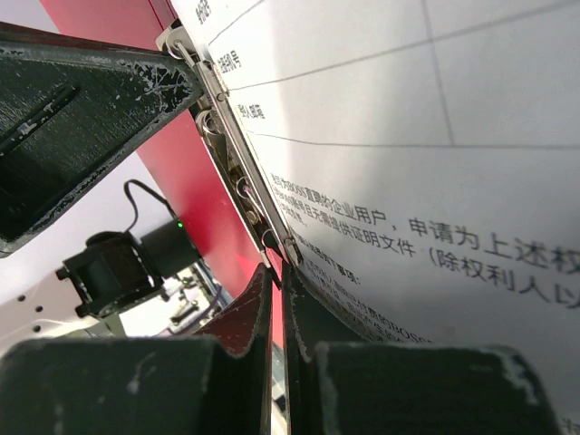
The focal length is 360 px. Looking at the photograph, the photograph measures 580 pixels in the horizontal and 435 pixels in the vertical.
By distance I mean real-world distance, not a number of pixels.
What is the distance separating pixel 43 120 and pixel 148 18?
0.196 feet

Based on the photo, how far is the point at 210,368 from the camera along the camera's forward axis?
0.03 m

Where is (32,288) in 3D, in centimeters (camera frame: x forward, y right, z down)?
(36.9, -27.1, 7.2)

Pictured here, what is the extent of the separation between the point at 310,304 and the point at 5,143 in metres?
0.10

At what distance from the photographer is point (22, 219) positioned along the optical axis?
4.63 inches

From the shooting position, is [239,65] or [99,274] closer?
[239,65]

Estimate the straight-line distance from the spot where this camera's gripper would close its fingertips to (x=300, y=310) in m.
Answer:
0.06

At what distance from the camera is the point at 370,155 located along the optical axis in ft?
0.26

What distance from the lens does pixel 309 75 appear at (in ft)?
0.27

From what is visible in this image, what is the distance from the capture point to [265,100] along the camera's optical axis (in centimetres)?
10.5

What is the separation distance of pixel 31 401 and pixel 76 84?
0.10 metres

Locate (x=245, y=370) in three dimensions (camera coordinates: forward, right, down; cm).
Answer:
(4.4, -0.6, 1.9)

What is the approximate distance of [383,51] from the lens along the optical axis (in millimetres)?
62

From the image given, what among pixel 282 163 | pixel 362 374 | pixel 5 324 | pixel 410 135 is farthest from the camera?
pixel 5 324

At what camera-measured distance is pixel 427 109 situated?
6.2 centimetres

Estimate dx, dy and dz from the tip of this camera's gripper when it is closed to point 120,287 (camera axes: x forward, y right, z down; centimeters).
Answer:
(24.2, -18.4, 5.4)

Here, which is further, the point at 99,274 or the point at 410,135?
the point at 99,274

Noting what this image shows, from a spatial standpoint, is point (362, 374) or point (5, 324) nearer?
point (362, 374)

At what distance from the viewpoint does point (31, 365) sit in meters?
0.03

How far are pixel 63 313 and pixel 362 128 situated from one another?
0.40 metres

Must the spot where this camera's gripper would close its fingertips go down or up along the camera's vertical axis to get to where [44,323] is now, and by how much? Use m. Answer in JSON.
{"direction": "down", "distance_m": 0.086}

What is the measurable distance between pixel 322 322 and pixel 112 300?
36.6cm

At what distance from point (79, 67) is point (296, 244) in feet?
0.31

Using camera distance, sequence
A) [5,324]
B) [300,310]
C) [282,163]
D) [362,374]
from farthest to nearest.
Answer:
[5,324] → [282,163] → [300,310] → [362,374]

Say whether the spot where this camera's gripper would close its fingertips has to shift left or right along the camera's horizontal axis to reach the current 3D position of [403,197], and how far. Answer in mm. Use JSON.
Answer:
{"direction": "right", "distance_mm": 29}

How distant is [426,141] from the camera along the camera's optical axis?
0.214ft

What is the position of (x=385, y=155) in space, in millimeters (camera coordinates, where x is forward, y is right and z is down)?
(76, 20, -14)
